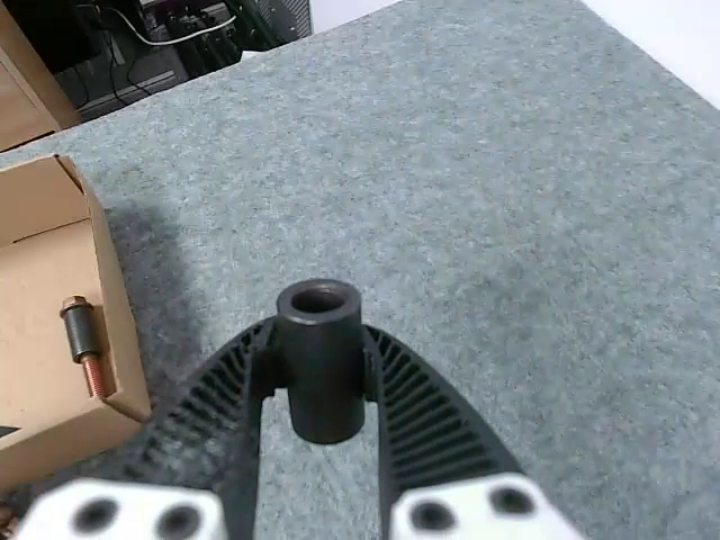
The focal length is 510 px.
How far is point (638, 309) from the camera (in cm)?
32.8
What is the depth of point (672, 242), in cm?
34.8
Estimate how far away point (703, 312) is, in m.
0.32
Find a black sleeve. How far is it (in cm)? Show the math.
Location: (321, 388)
Endpoints: (315, 279), (326, 444)
Size in the image = sqrt((326 - 315)^2 + (444 - 279)^2) = 165 px
True size: about 4.3 cm
Depth = focal length * true size / size in the image = 510 * 4.3 / 165 = 13.3 cm
